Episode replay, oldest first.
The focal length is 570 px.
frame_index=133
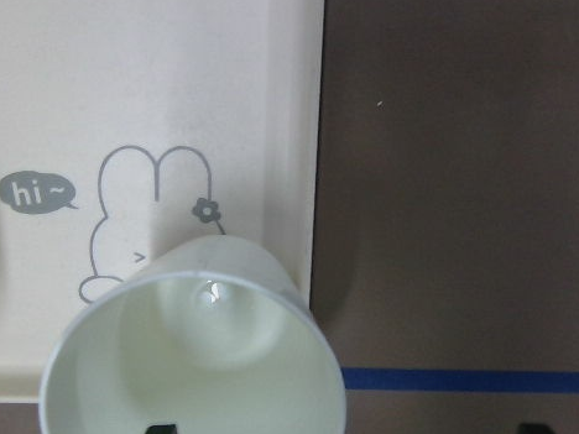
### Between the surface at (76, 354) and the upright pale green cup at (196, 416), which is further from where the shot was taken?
upright pale green cup at (196, 416)

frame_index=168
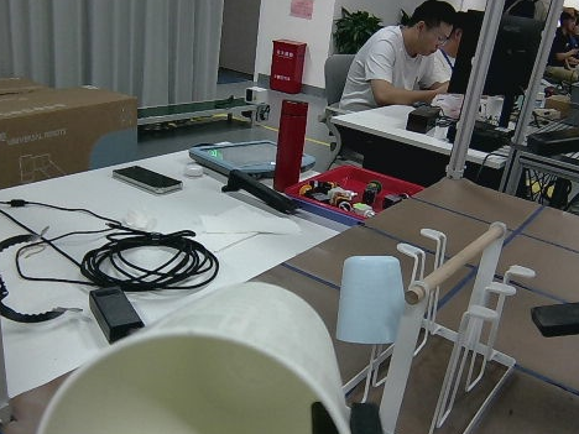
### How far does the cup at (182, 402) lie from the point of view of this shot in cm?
20.0

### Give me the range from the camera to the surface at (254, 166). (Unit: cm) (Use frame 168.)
145.9

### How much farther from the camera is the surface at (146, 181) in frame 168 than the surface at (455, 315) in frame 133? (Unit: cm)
110.6

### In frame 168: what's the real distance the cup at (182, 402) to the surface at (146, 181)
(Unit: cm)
118.7

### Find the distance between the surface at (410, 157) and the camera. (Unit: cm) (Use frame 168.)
214.1

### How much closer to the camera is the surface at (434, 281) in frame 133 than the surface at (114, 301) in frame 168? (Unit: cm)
60.1

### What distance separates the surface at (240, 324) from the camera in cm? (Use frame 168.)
14.9

